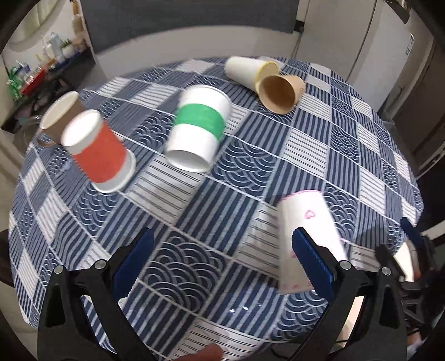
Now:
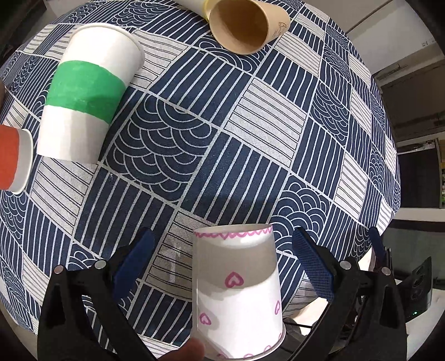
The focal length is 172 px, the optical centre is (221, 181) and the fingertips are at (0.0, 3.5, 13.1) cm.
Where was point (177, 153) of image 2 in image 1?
[257, 170]
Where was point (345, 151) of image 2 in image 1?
[359, 166]
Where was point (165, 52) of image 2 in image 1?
[235, 113]
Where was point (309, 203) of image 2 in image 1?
[343, 200]
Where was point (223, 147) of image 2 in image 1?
[283, 167]
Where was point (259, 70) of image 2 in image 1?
[294, 123]
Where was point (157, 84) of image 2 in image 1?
[236, 132]
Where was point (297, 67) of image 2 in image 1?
[315, 118]
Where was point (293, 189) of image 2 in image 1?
[330, 191]
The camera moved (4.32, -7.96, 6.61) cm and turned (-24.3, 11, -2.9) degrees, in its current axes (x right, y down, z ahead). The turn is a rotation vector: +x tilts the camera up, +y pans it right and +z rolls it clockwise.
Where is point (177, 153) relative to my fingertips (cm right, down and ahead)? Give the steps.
Same point in image 1: (257, 170)
Lens distortion: small
With the camera's turn undone = (257, 170) rotated by (24.3, -11, 2.9) degrees = (228, 92)
Shift in y = 92 − 153 = -61 px
Pixels from centre = 92 − 181 = -89 px
Depth = (focal length × move down − pixels from centre × move ahead) / shift = (172 × (-7.96) − (-89) × 6.61) / (-61) = (-1369.12 − (-588.29)) / (-61) = -780.83 / (-61) = 12.8 cm
Right of the camera = (x − centre x) × depth / focal length = (177 − 221) × 12.8 / 172 = -3.3 cm
Down from the camera = (y − centre y) × depth / focal length = (153 − 181) × 12.8 / 172 = -2.1 cm
From the fingertips = (right, down, depth) − fingertips = (-3.3, -2.1, 12.8) − (0.0, 3.5, 13.1) = (-3.3, -5.6, -0.3) cm
If I closed now, would that point be between the fingertips? no
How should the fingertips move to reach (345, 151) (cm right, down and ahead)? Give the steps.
Same point in image 1: (359, 166)
Lens distortion: too large to triangulate
Depth by eye ≈ 18.1 cm
Right of the camera ≈ 16.2 cm
Down from the camera ≈ -3.9 cm
From the fingertips = (right, down, depth) − fingertips = (16.2, -3.9, 18.1) − (0.0, 3.5, 13.1) = (16.2, -7.4, 5.0) cm
If I closed now, would that point be between the fingertips? no
